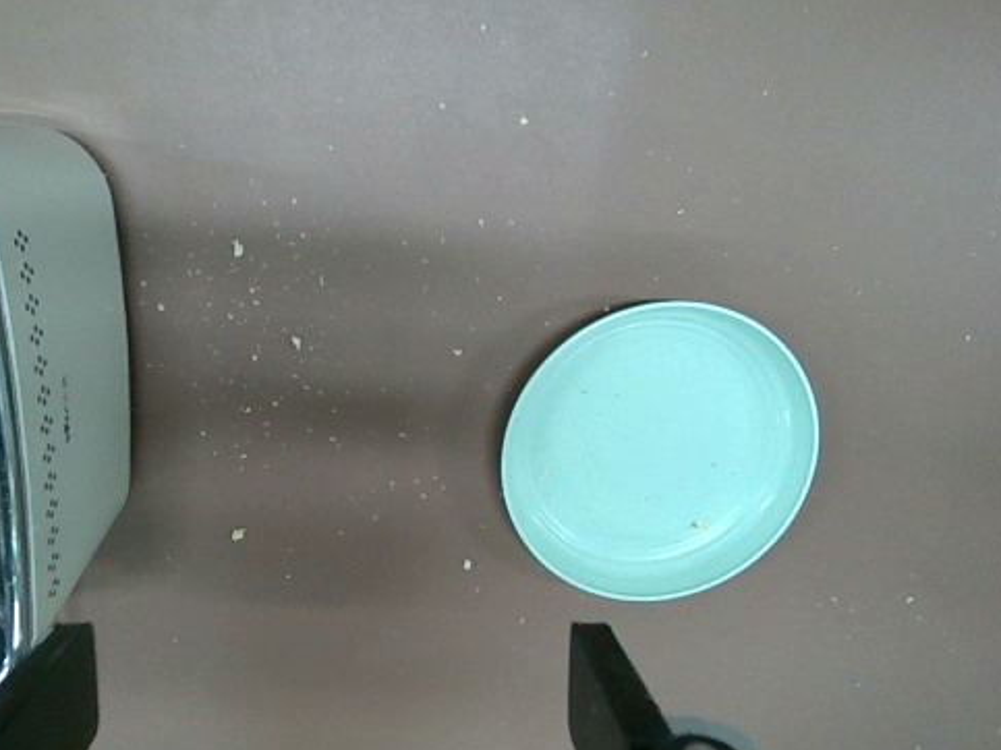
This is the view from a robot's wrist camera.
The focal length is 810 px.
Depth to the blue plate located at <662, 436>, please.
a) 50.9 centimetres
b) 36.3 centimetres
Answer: a
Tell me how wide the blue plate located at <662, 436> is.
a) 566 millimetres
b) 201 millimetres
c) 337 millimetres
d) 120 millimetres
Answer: b
